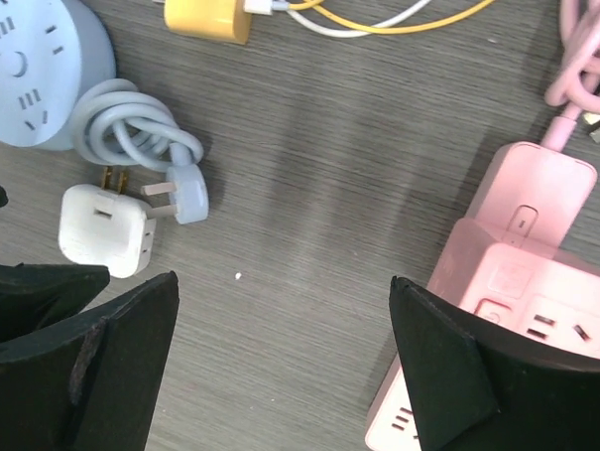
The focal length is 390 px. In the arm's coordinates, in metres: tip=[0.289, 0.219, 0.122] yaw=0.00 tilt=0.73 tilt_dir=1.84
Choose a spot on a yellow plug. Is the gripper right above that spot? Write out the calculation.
Yellow plug: at (220, 20)
Where the gripper would land: (322, 238)
Offset right in the picture ≈ -0.054 m
Offset up in the picture ≈ 0.124 m
Picture right, in the arm's axes = (cos(yaw), sin(yaw)) = (cos(0.00), sin(0.00)) = (1.000, 0.000)
Picture up, in the arm's axes = (-sin(yaw), cos(yaw)) = (0.000, 1.000)
Move = offset right × picture right + offset up × picture up = -0.054 × (1.000, 0.000) + 0.124 × (0.000, 1.000) = (-0.054, 0.124) m
Goal = tip + move = (0.289, 0.219) + (-0.054, 0.124) = (0.235, 0.343) m
Length of the move = √((-0.054)² + 0.124²) = 0.135 m
Lined up (within 0.02 m)? 0.135 ≥ 0.02, so no
